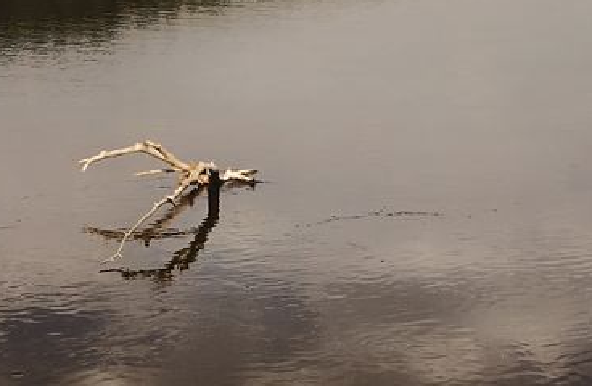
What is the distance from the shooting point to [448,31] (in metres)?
68.6

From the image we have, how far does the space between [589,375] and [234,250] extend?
1169 cm

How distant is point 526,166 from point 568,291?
448 inches

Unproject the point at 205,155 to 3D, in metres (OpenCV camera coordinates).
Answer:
(-3.28, -1.42, 40.30)

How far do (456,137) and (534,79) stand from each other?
497 inches

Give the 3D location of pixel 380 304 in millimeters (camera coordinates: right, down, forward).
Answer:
(2091, 2736, 26717)

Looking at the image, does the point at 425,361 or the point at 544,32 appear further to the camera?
the point at 544,32

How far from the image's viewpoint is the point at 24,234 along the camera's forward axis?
109 ft

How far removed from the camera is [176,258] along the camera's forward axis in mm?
30708

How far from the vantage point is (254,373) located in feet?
78.0

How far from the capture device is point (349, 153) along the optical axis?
40.0m

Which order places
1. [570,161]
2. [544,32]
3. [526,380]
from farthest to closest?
[544,32]
[570,161]
[526,380]

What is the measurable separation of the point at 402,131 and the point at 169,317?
1866 cm

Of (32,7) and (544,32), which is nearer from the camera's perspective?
(544,32)

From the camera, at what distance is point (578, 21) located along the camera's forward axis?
71.6 meters

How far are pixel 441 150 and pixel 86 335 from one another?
58.6ft

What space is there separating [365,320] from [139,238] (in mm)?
9061

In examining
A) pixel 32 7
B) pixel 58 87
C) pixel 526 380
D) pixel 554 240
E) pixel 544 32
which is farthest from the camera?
pixel 32 7

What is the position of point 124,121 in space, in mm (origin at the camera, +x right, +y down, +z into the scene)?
(-6959, -2987, 45441)

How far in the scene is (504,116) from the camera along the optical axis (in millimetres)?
45025

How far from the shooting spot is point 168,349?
2518 centimetres

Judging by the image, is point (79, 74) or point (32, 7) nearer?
point (79, 74)

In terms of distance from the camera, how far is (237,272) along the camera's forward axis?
2920 cm
